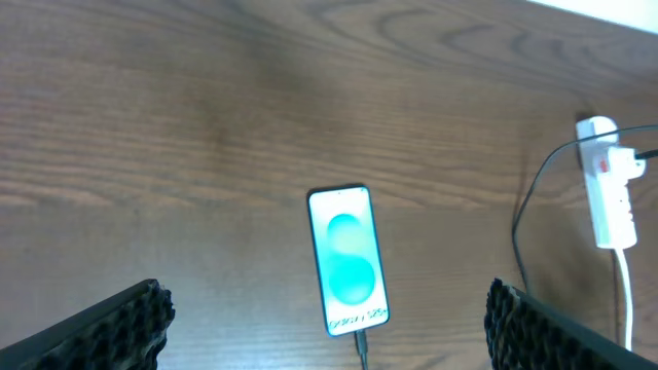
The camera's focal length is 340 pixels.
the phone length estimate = 15.9 cm
